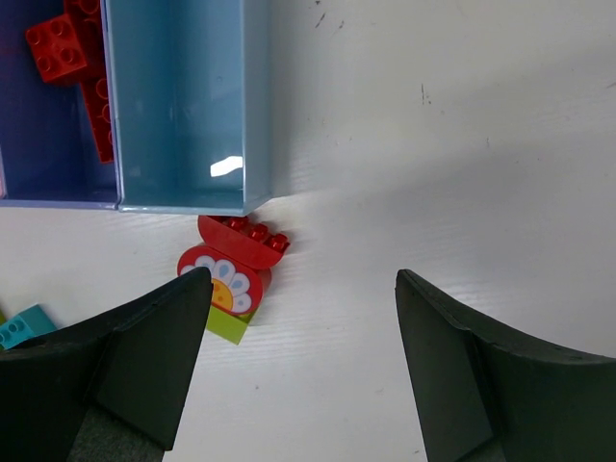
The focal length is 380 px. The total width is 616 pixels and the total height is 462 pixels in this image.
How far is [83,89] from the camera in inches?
9.75

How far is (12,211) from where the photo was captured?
30.0cm

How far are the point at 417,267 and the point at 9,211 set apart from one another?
0.325 metres

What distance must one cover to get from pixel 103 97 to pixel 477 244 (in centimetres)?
27.9

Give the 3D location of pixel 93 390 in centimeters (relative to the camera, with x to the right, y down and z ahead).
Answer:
(-4.4, 3.2, 7.3)

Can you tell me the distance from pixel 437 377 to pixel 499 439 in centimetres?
3.0

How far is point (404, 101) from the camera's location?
25.8cm

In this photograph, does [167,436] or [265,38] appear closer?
[167,436]

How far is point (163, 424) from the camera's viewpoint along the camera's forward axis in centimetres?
10.6

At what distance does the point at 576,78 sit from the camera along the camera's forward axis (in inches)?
9.67

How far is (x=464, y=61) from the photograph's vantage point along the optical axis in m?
0.250

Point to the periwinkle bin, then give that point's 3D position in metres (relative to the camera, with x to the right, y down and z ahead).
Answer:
(38, 144), at (-0.180, -0.054, 0.242)

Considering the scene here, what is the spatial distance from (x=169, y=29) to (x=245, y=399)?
290mm

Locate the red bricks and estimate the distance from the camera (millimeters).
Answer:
[61,46], 226 millimeters

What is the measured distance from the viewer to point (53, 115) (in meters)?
0.252

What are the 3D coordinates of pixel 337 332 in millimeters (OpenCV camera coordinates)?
(16, 81, 295)

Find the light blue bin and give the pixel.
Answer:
[255, 96]

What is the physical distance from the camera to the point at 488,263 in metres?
0.274

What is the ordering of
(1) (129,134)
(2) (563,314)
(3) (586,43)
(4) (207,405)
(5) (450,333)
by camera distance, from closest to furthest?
1. (5) (450,333)
2. (1) (129,134)
3. (3) (586,43)
4. (2) (563,314)
5. (4) (207,405)

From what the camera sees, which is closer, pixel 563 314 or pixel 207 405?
pixel 563 314
